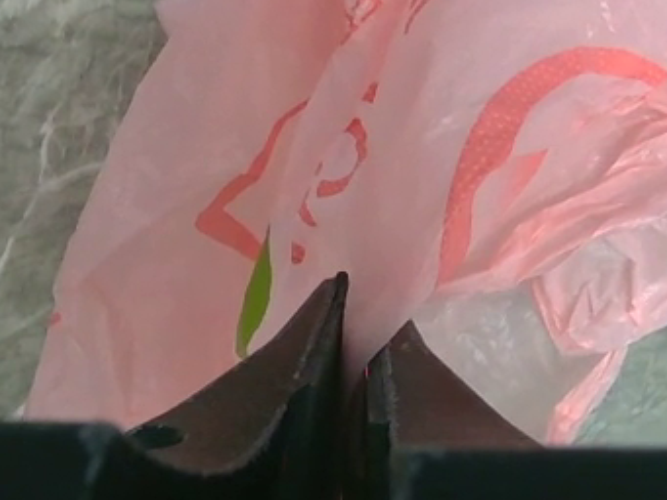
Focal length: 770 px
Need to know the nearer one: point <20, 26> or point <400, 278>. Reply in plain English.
The nearer one is point <400, 278>.

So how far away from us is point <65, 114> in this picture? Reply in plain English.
The camera is 300 mm from point <65, 114>.

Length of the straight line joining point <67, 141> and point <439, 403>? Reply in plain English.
About 252 mm, straight-line.

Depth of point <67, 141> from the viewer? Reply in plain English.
Close to 303 mm.

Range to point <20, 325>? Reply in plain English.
312 mm, roughly.

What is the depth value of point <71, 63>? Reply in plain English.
The depth is 296 mm.

